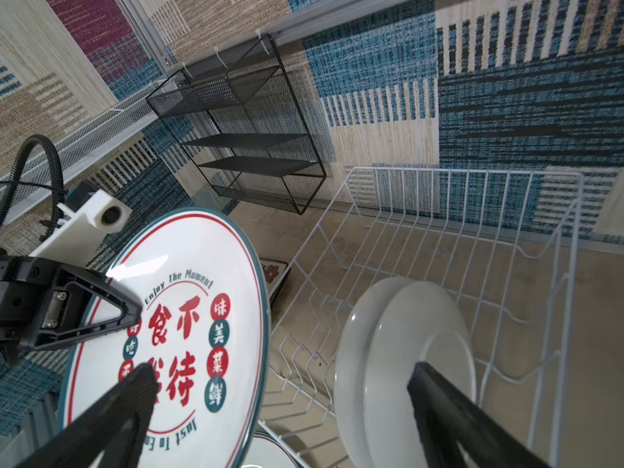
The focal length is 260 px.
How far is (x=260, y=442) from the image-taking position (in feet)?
1.21

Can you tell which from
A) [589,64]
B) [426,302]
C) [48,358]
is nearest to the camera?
[426,302]

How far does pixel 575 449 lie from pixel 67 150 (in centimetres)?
89.8

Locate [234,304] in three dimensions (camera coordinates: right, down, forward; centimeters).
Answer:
(-5.1, 4.3, 16.8)

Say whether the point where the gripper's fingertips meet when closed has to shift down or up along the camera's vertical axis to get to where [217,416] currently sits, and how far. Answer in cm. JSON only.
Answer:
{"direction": "down", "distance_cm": 5.1}

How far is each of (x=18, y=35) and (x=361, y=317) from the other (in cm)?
78.7

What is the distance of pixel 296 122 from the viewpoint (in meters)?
0.61

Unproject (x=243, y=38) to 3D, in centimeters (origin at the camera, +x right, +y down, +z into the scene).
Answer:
(-12.5, -33.4, 46.4)

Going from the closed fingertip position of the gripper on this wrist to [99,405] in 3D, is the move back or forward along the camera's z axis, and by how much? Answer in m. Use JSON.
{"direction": "back", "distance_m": 0.027}

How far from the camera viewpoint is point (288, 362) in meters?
0.46

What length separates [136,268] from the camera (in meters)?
0.22

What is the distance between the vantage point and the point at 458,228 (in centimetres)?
53.2

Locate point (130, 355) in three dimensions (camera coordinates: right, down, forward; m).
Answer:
(-0.147, 0.092, 0.198)

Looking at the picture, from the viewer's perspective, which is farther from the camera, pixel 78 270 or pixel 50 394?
pixel 50 394

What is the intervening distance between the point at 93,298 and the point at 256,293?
175mm

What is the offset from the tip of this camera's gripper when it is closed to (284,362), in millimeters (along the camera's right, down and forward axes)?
(-39, 161, 366)

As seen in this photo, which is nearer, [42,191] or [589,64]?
[589,64]

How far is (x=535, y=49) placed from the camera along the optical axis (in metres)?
0.35

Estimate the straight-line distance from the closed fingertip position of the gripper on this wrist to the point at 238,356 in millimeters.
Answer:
72

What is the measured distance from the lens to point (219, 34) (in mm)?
539

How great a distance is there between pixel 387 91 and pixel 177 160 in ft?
1.97

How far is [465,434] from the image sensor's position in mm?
72

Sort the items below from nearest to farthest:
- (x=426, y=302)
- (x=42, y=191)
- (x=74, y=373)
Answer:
(x=74, y=373), (x=426, y=302), (x=42, y=191)

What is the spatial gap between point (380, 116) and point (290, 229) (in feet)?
1.07

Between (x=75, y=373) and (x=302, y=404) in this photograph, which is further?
(x=302, y=404)

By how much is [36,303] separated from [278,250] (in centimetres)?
48.0

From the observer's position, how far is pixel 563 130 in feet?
1.27
